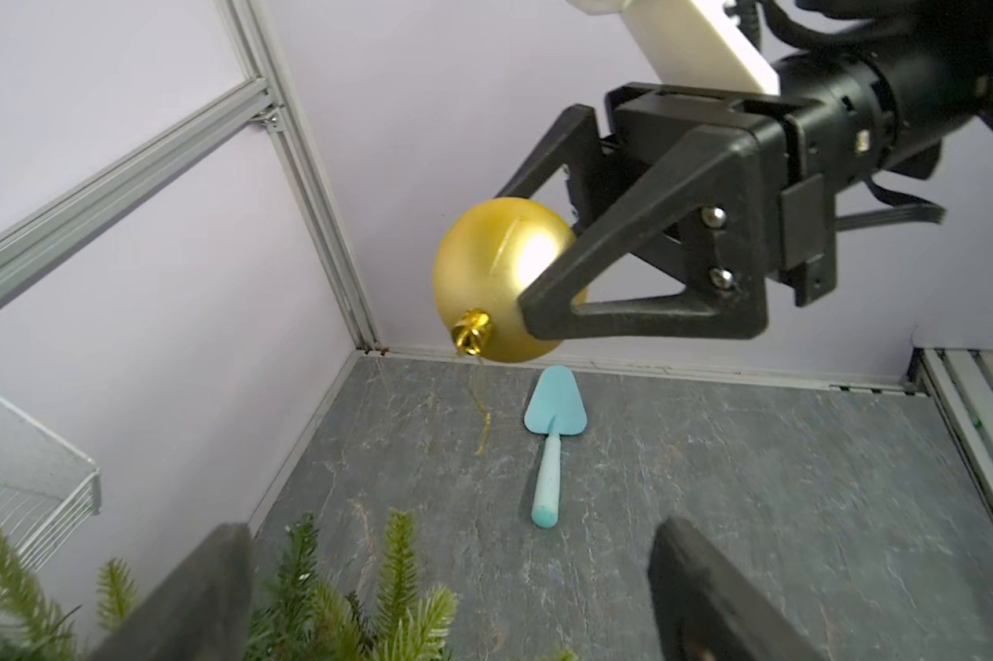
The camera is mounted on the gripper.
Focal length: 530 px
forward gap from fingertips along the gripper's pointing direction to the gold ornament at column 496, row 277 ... 3 in.
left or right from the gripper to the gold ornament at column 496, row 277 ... Right.
